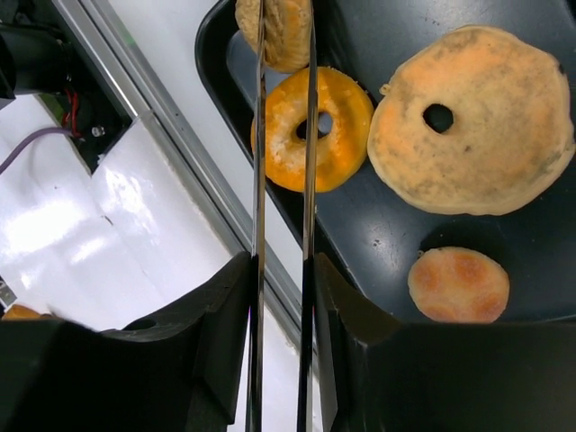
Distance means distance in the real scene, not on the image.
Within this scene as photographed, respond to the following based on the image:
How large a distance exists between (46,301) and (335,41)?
0.630 meters

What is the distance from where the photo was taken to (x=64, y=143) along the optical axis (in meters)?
0.424

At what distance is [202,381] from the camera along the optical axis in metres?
0.066

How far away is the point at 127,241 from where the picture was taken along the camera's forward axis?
0.435 metres

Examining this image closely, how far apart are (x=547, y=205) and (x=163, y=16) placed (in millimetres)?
336

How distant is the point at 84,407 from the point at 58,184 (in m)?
0.518

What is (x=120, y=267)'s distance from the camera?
0.466 m

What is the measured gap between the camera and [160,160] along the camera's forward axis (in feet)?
1.175

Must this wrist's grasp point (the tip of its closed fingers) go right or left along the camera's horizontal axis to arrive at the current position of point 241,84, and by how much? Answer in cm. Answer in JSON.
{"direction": "left", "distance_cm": 4.0}

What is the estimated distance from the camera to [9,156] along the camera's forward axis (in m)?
0.469

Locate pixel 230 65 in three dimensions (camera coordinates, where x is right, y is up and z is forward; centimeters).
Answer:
(-5.4, 12.4, 29.4)

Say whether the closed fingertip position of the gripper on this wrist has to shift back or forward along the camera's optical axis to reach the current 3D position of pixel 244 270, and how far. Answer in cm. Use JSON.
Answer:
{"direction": "back", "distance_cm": 3.0}

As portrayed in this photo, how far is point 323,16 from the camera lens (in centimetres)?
24.9

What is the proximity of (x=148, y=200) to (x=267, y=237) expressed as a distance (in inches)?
5.75

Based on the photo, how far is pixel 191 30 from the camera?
29.7cm

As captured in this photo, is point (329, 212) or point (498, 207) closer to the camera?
point (498, 207)

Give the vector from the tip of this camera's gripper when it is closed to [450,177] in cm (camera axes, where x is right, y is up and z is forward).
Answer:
(9.6, 4.0, 5.6)

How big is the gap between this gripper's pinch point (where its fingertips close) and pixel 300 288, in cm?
21.1

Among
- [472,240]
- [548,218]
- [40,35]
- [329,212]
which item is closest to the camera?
[548,218]

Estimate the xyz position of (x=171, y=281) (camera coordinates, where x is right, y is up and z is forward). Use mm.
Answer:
(-150, -82, 424)

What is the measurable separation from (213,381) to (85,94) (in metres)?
0.389

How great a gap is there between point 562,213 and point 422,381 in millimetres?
261

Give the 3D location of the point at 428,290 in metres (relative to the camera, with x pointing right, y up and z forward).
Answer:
(0.096, -0.056, 0.256)

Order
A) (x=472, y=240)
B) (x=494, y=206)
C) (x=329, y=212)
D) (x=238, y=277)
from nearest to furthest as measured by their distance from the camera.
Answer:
1. (x=238, y=277)
2. (x=494, y=206)
3. (x=472, y=240)
4. (x=329, y=212)

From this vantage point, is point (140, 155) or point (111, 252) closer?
point (140, 155)

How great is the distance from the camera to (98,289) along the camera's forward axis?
0.509 meters

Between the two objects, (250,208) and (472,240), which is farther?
(250,208)
